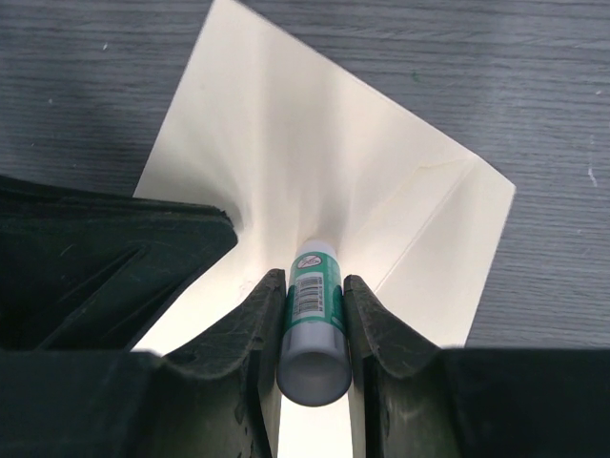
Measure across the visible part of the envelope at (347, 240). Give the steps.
Real size ≈ 15.0 cm
Endpoints: (148, 159), (479, 295)
Size in the image = √((479 − 148)² + (295 − 159)²) = 358 px
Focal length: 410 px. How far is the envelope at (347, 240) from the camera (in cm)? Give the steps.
Distance from the camera = focal length × real size / size in the image = 410 × 15.0 / 358 = 17.2 cm
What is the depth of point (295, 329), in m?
0.112
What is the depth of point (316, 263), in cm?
14.5
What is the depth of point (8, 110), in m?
0.162
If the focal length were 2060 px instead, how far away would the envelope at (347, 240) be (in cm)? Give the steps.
Distance from the camera = focal length × real size / size in the image = 2060 × 15.0 / 358 = 86.3 cm
